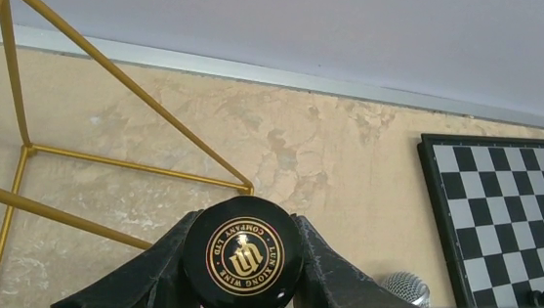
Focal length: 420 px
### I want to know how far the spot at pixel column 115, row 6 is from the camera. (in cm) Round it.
39

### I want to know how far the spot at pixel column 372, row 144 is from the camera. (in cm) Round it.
52

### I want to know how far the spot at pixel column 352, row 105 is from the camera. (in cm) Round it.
52

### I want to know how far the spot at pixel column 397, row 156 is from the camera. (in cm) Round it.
53

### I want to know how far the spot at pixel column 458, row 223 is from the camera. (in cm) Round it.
51

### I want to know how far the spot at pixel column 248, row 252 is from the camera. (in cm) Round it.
10

